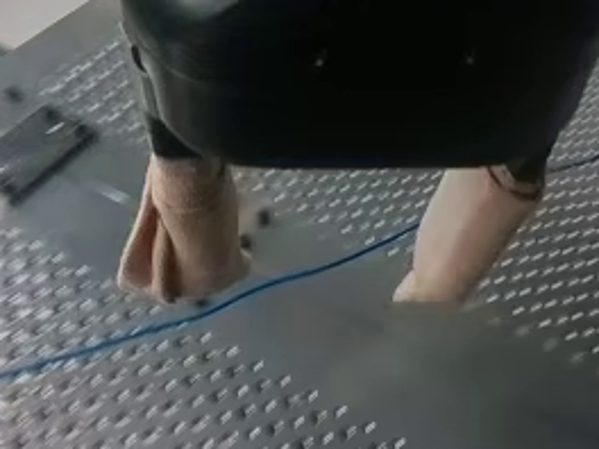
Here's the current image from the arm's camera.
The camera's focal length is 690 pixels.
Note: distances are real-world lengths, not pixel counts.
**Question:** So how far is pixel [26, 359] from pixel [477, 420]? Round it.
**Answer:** Approximately 28 cm.

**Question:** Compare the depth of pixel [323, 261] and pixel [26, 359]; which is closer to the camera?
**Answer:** Pixel [26, 359].

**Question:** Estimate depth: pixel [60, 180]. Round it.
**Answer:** Approximately 52 cm.

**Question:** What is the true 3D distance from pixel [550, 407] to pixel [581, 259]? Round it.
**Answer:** Approximately 14 cm.

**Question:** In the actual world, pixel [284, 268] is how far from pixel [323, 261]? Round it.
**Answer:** Approximately 3 cm.

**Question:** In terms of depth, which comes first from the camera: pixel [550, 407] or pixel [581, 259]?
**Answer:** Pixel [550, 407].

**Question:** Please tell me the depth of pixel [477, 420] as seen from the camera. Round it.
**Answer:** Approximately 44 cm.

